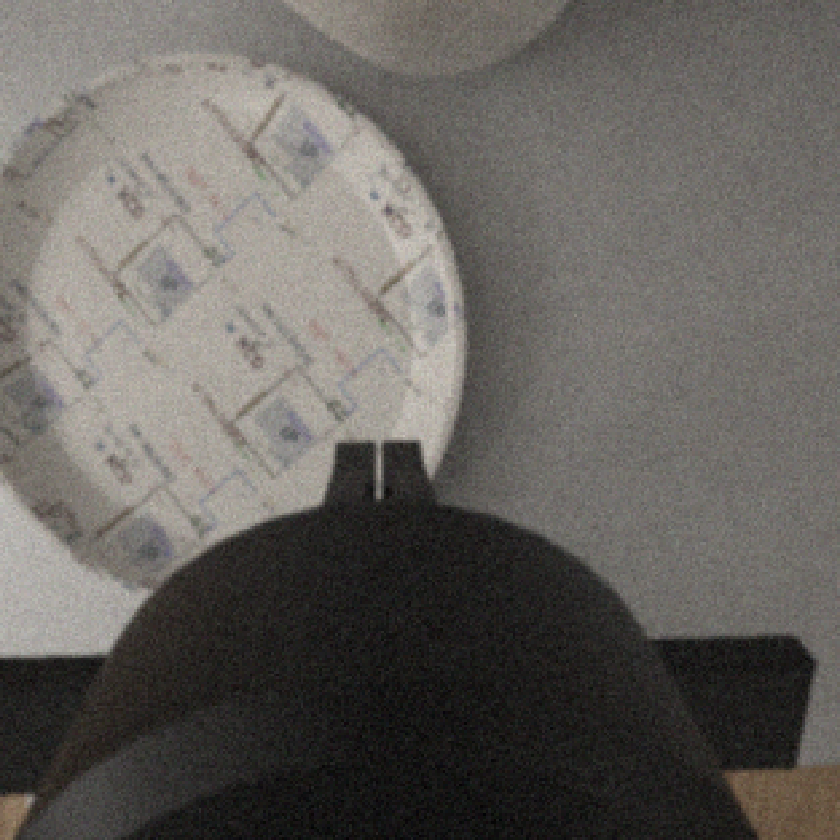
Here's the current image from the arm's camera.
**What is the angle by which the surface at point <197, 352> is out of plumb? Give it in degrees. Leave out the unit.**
90

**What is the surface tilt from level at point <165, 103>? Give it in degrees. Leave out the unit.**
33

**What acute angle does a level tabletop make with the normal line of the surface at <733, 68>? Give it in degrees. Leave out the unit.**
90

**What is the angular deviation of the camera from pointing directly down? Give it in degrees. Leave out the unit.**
14

